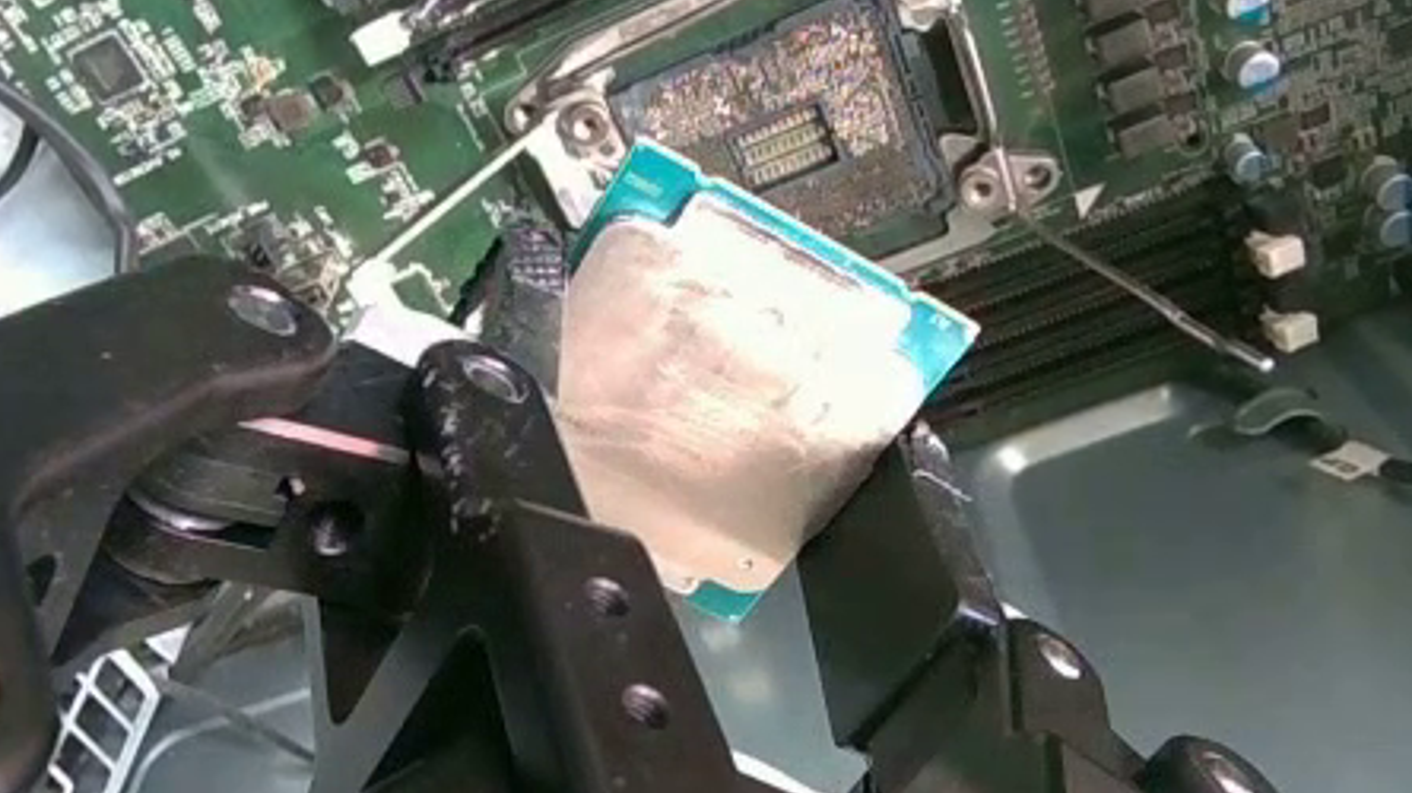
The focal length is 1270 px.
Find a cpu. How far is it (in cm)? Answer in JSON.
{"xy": [709, 385], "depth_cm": 14.1}
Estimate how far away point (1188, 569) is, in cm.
25.9
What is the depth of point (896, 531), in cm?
13.7
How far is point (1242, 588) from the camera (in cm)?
25.0
